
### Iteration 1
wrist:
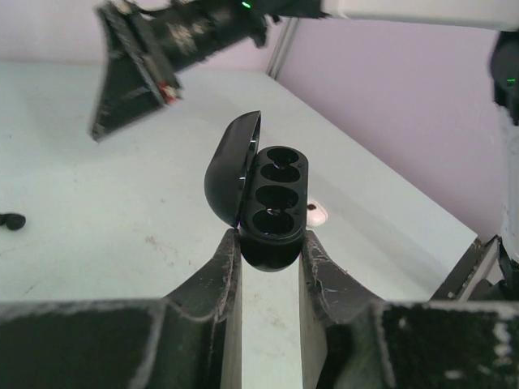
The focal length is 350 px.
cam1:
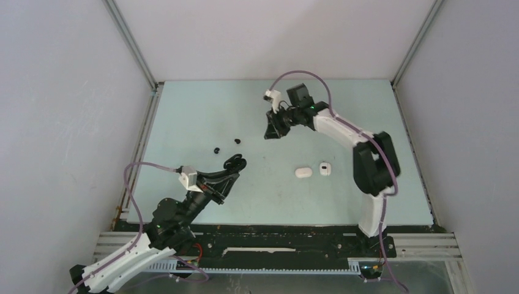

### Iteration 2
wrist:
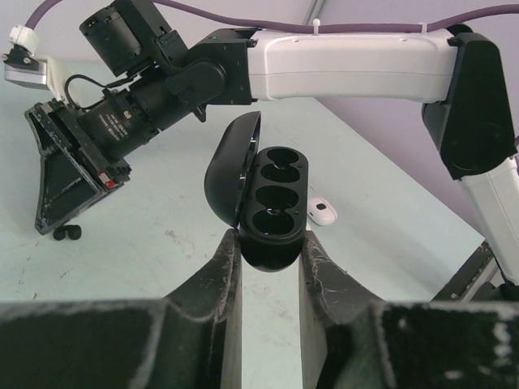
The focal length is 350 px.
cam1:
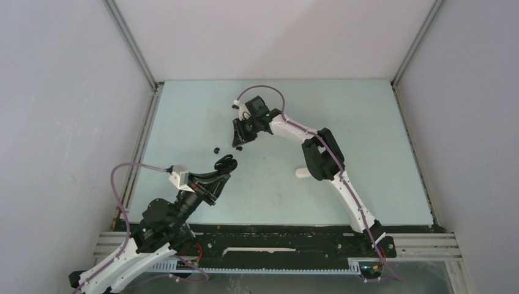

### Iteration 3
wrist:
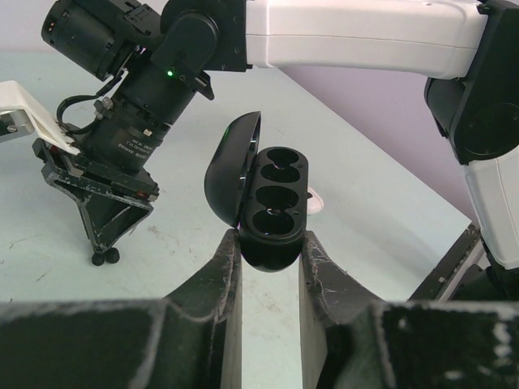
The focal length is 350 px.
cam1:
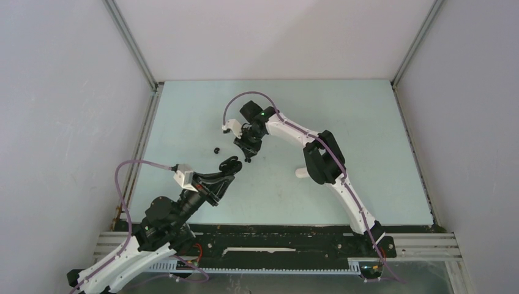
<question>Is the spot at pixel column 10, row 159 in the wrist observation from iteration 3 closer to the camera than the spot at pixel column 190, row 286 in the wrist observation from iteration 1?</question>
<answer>no</answer>
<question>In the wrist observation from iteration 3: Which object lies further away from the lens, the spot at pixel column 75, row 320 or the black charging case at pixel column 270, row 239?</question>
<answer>the black charging case at pixel column 270, row 239</answer>
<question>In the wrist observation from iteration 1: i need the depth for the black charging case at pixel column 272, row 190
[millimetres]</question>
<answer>around 132 mm</answer>
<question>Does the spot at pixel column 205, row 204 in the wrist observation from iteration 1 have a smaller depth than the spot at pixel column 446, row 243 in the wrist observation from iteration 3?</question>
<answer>yes</answer>
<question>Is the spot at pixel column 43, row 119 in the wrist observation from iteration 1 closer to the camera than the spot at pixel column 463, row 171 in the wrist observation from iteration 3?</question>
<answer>no</answer>
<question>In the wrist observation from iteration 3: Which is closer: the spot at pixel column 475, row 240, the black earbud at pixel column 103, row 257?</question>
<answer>the black earbud at pixel column 103, row 257</answer>
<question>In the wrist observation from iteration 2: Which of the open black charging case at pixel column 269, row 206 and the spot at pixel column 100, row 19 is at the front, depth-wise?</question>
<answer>the open black charging case at pixel column 269, row 206</answer>
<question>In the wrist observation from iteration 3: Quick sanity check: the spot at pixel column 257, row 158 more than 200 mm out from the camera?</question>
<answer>no</answer>
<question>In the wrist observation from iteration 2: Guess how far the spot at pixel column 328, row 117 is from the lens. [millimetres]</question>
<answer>around 896 mm</answer>
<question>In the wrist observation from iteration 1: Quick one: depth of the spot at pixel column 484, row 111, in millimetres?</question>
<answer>around 691 mm</answer>
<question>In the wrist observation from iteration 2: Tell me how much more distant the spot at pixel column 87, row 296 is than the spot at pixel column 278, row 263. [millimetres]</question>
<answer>around 229 mm</answer>
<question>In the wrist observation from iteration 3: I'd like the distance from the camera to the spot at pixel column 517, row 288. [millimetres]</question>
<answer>around 423 mm</answer>
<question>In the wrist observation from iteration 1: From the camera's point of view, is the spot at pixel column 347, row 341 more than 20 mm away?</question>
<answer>yes</answer>
